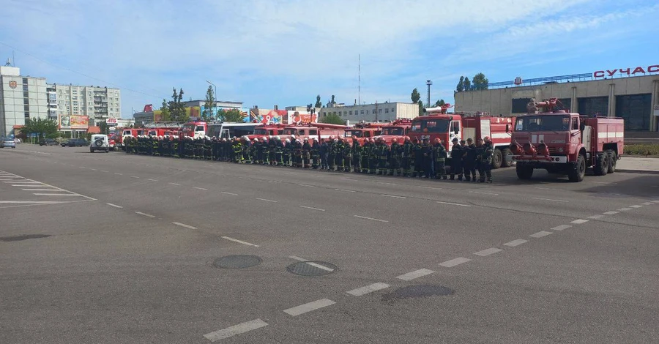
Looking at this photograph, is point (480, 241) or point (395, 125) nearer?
point (480, 241)

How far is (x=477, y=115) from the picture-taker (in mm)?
23969

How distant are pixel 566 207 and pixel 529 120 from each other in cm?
734

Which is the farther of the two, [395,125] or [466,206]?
[395,125]

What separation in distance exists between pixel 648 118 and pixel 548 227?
5306cm

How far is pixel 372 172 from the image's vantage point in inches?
940

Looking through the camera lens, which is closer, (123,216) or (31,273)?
(31,273)

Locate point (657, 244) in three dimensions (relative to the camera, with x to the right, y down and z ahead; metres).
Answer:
(5.36, 1.18, 8.23)

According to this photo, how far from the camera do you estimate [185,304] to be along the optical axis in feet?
17.6

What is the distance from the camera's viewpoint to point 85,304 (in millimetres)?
5410

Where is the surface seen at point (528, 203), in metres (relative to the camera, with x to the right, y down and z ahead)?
(5.13, 0.82, 12.98)

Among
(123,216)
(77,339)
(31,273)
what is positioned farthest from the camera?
(123,216)

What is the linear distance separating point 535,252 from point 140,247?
6241mm

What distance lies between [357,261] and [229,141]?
92.3 ft

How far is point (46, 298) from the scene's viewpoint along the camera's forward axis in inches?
219

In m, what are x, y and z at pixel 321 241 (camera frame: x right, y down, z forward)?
(-0.14, 1.17, 8.52)

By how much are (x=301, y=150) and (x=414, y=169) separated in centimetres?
828

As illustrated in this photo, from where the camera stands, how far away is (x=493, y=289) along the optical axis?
5.84 m

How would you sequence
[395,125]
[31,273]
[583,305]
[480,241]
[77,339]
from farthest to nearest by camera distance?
[395,125] → [480,241] → [31,273] → [583,305] → [77,339]

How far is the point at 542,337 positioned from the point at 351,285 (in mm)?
2267

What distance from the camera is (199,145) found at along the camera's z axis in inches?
1439

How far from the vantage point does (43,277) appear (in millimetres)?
6477

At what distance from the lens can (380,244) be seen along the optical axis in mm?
8242
